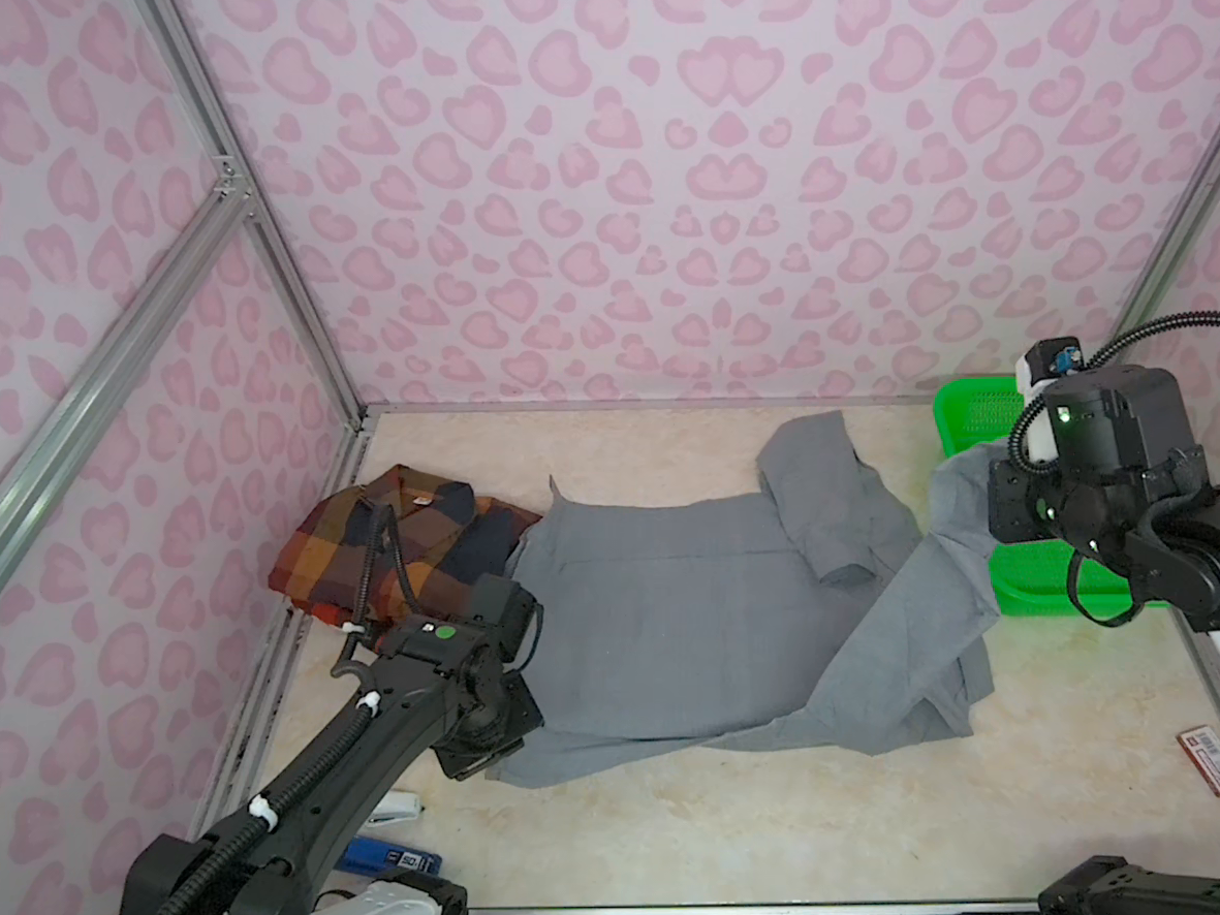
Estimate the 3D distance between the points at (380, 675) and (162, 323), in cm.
48.2
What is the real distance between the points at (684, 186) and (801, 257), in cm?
19.3
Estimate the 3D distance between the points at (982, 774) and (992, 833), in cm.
6.2
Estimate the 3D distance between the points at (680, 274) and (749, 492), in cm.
32.4
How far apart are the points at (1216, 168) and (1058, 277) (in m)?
0.216
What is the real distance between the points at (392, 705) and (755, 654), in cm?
50.9
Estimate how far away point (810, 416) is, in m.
1.205
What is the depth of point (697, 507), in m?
1.100
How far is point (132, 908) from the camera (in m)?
0.407
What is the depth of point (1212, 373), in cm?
100.6
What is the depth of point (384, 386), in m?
1.240
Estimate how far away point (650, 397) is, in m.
1.256
